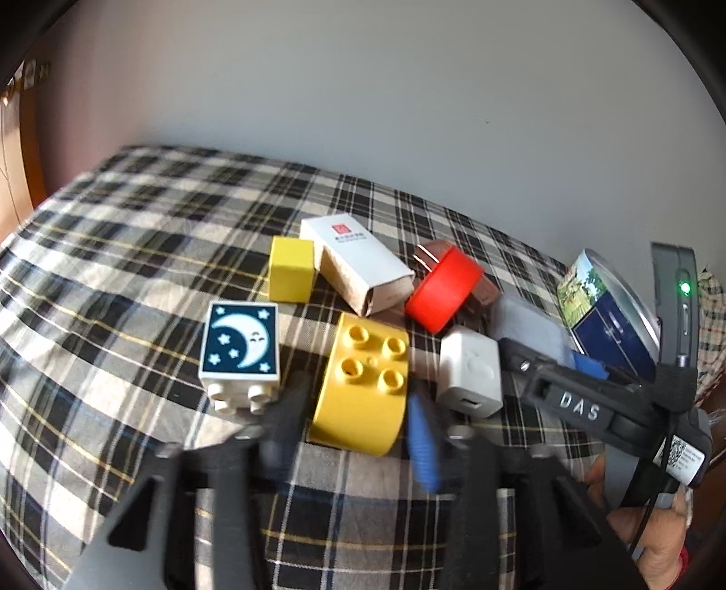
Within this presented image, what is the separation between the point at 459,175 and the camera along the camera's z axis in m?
0.323

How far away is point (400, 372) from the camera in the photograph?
0.347 ft

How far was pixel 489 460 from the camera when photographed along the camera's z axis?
64mm

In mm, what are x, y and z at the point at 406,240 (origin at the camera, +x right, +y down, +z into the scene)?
(49, -66, 253)

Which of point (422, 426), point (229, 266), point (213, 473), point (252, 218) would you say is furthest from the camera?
point (252, 218)

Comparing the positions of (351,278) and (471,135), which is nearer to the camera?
(351,278)

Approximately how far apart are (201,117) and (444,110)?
32.4 cm

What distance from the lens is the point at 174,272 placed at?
153 mm

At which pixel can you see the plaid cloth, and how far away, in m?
(136, 254), 0.151 m

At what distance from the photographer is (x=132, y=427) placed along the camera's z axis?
8.9cm

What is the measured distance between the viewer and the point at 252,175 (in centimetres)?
26.3

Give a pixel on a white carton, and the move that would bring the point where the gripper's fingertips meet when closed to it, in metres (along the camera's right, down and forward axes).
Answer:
(359, 263), offset (0.003, -0.062, 0.030)

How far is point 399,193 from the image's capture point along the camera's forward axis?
329 millimetres

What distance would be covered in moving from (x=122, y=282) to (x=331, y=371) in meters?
0.153

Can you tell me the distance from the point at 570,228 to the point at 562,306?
18.8 centimetres

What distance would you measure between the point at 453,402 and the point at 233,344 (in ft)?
0.381

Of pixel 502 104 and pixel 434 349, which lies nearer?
pixel 434 349

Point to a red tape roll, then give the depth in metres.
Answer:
(443, 291), 0.148 metres

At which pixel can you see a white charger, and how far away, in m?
[470, 366], 0.143 m

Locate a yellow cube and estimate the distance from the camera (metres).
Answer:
(291,276), 0.149 metres

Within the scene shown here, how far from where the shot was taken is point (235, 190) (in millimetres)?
235

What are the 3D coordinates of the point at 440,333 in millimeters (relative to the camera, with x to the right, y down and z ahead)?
(59, 15, 184)

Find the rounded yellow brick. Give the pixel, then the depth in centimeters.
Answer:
(361, 386), 9.8 centimeters
